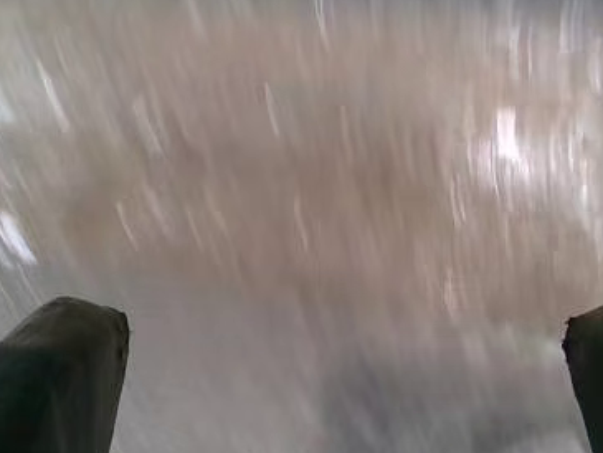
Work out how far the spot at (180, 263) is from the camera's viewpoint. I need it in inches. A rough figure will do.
5 in.
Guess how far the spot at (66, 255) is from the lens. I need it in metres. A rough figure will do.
0.12 m.
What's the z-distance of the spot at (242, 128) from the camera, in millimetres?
108 mm.
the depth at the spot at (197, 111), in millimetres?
108 mm.
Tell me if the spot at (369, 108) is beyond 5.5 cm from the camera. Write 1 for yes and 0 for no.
1
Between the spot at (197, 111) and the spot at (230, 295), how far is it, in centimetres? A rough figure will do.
3 cm.
